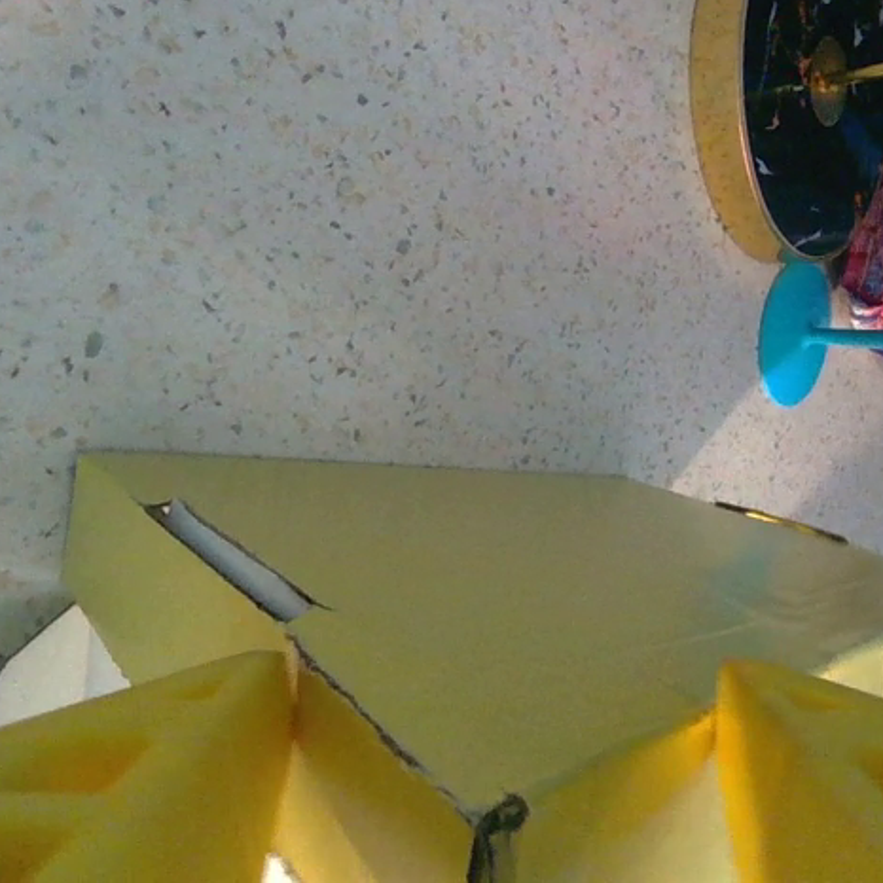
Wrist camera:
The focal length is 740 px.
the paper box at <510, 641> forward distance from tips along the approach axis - 14mm
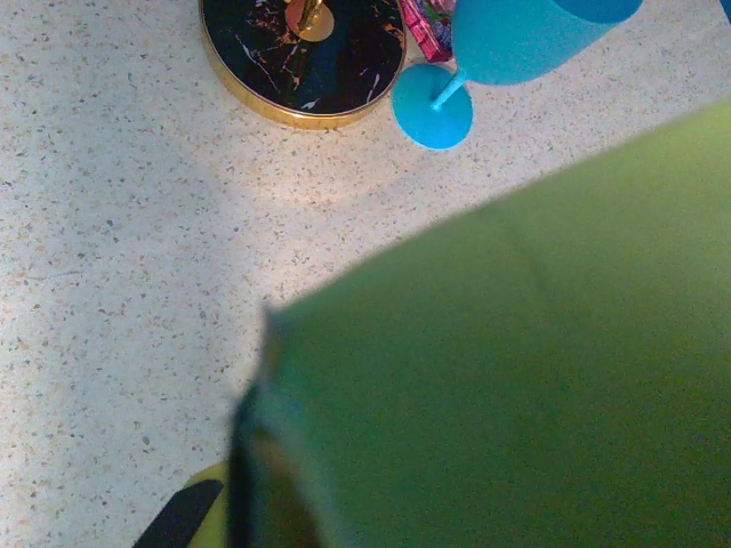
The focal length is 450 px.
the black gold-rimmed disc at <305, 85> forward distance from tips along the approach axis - 277mm
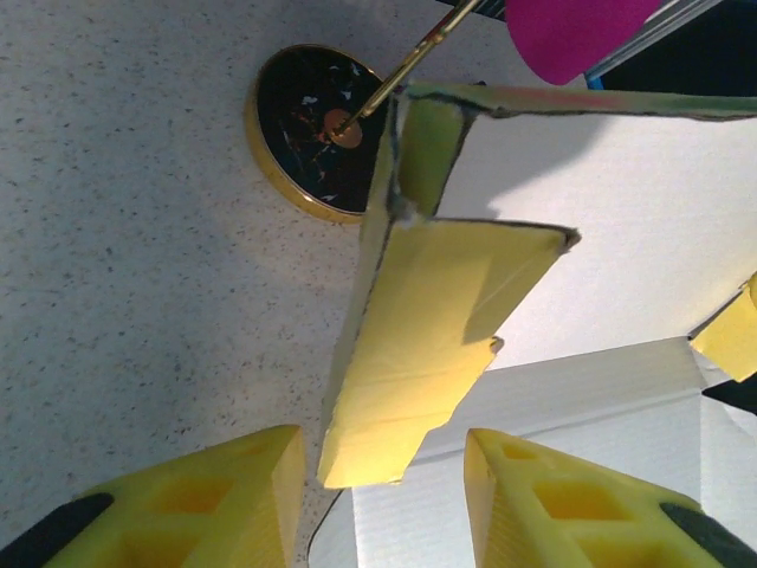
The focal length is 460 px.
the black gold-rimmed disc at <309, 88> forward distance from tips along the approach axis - 338mm
